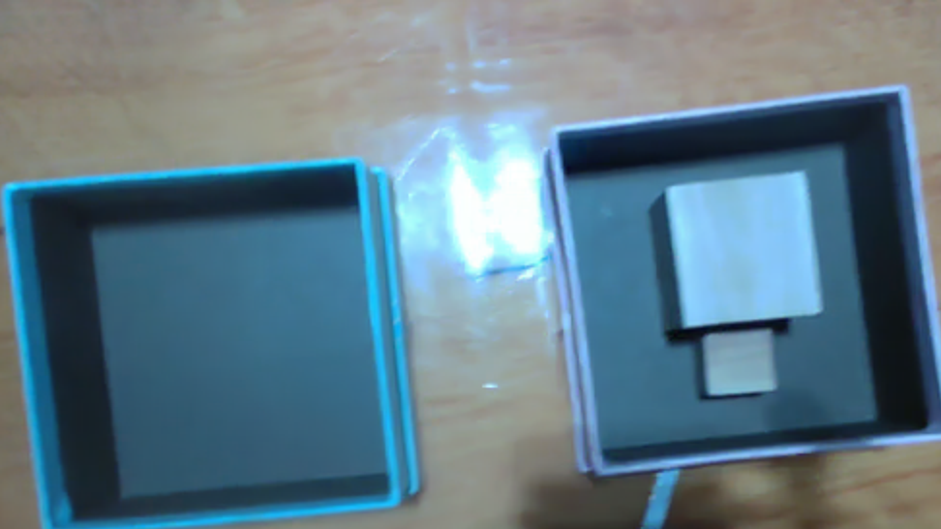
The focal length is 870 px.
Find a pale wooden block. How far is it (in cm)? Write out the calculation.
Pixel: (740, 367)
Endpoints: (704, 365), (774, 359)
Apparent size = sqrt((774 - 704)^2 + (365 - 359)^2) = 70 px
True size ≈ 3.1 cm
Depth = focal length * true size / apparent size = 870 * 3.1 / 70 = 38.5 cm
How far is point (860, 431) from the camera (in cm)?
40.0
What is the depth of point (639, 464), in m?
0.367
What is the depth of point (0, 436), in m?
0.434
